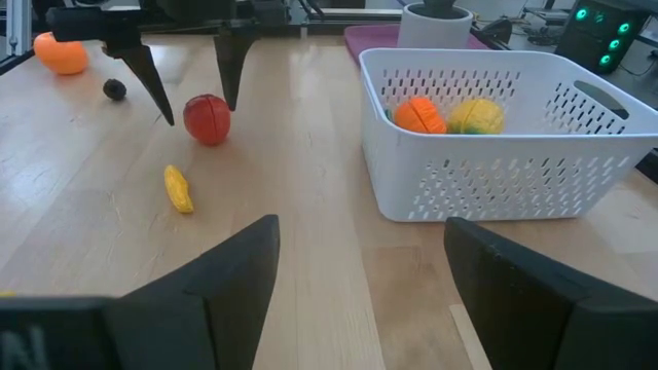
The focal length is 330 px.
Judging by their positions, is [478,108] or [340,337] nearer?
[340,337]

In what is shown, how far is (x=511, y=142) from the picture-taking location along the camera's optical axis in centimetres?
20.2

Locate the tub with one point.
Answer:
(494,134)

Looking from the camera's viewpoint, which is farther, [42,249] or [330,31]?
[330,31]

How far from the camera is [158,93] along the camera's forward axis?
0.286 m

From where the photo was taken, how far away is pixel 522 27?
3.336 m

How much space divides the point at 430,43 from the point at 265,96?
0.799 feet

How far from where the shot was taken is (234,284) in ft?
0.236

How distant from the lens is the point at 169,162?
12.33 inches

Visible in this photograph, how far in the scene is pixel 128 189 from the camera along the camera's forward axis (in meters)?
0.282

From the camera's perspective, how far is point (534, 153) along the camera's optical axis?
21.1 cm

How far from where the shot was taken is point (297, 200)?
282 mm

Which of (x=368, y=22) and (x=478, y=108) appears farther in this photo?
(x=368, y=22)

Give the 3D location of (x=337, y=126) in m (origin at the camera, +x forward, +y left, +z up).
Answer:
(0.373, -0.011, 0.062)

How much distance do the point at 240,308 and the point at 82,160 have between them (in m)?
0.319

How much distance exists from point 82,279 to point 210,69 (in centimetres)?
35.0

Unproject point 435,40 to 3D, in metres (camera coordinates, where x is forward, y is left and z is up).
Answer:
(0.462, -0.150, 0.198)

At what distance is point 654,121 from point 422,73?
0.584ft
